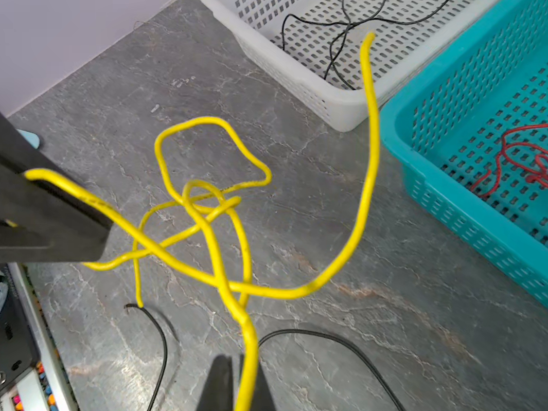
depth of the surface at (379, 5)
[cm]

48.0 cm

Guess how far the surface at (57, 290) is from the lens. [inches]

14.4 in

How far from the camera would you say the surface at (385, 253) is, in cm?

35.2 cm

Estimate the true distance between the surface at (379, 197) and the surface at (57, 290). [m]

0.361 m

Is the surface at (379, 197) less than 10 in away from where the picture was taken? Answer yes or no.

No

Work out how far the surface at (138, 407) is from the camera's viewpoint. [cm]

31.6 cm

